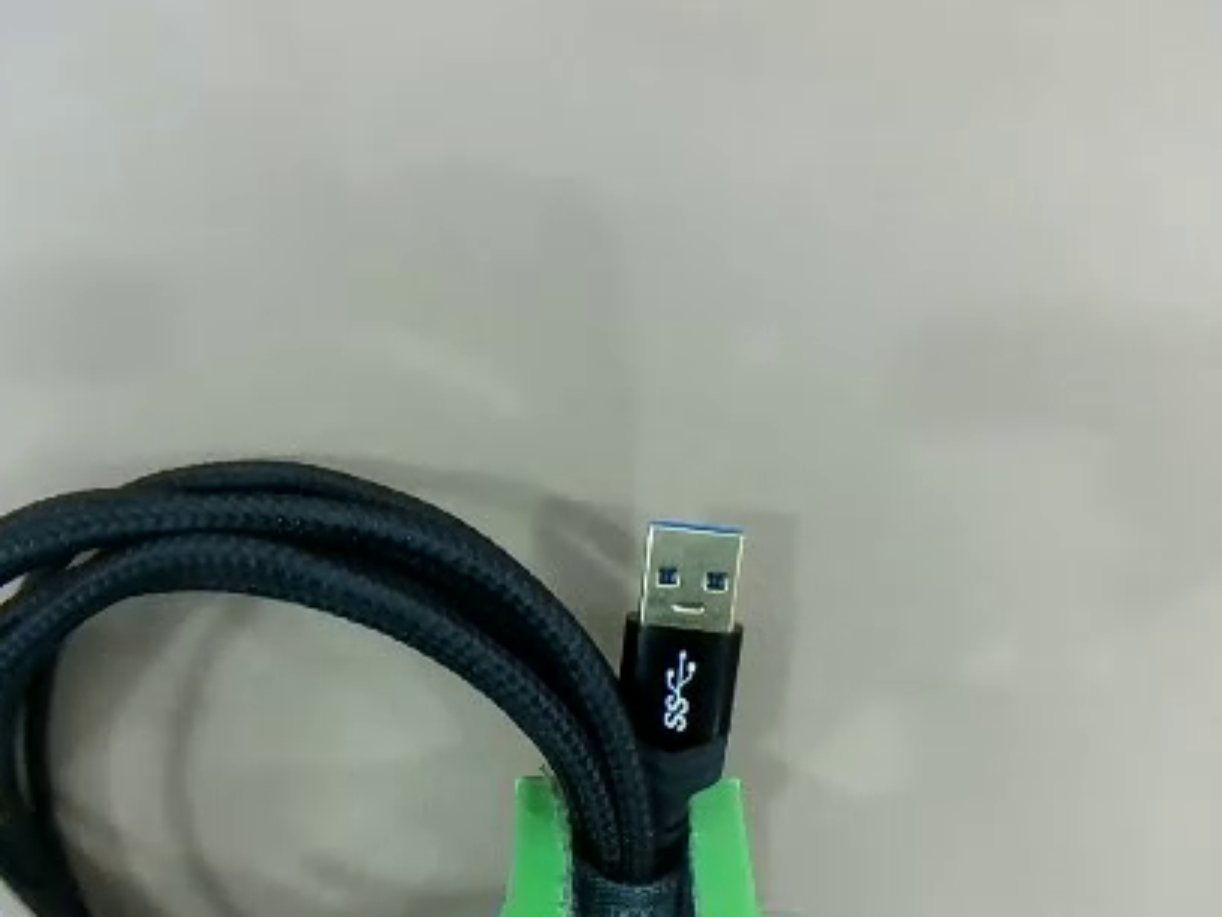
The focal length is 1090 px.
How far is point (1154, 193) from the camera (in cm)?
13.3
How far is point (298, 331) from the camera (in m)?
0.147
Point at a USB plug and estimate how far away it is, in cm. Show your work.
Pixel: (696, 612)
Edges: (667, 751), (700, 526)
Span in pixels = √((700 - 667)² + (751 - 526)²) = 227 px
Real span ≈ 2.9 cm
Depth = focal length × real span / span in pixels = 1090 × 2.9 / 227 = 13.9 cm
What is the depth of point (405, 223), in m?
0.142
